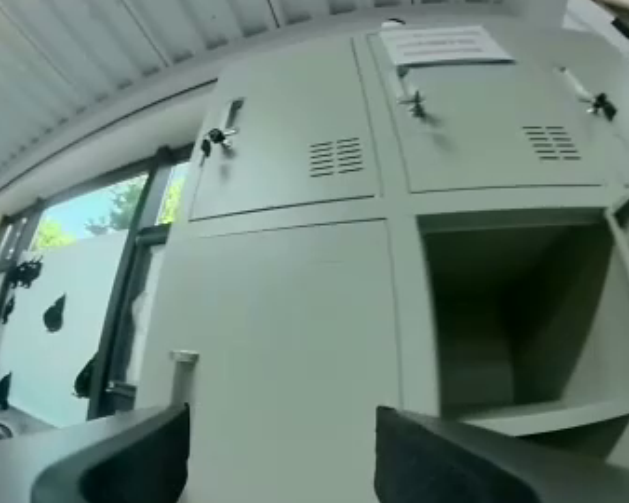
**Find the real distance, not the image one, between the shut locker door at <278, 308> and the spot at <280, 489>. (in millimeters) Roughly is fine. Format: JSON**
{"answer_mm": 173}

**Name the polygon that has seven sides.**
A heptagon

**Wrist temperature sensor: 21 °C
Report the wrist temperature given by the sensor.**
21 °C

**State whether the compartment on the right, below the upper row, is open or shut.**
It is open, showing a dark interior.

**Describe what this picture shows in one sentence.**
A wide-angle view from a gripper looks up at a block of pale metal lockers with keys hanging from some doors, next to windows with dark shapes on them and under a ribbed ceiling.

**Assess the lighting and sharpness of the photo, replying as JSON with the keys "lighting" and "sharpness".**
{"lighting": "daylight from windows on the left, with a dim compartment interior", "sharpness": "slightly soft"}

